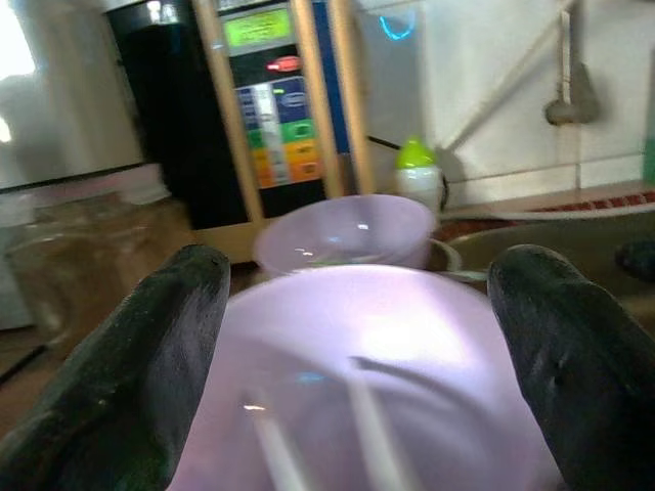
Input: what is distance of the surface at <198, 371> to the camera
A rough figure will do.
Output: 8 centimeters
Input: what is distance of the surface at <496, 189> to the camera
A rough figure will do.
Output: 57 centimeters
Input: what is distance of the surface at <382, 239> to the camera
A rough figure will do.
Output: 38 centimeters
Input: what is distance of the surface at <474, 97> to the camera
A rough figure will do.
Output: 54 centimeters
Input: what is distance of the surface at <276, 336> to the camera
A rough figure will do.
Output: 22 centimeters
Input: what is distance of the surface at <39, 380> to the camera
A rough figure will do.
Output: 33 centimeters
